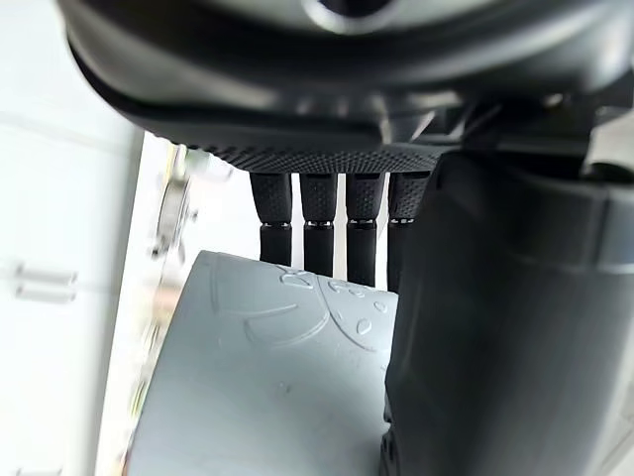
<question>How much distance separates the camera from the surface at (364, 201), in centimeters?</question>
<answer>13.9 cm</answer>
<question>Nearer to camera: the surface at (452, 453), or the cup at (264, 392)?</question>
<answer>the surface at (452, 453)</answer>
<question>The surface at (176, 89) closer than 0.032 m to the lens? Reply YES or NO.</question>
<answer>NO</answer>
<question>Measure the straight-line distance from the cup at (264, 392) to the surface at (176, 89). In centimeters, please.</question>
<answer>6.9 cm</answer>
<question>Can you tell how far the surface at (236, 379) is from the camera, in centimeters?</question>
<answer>7.7 cm</answer>
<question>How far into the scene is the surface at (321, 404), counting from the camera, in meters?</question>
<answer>0.076 m</answer>
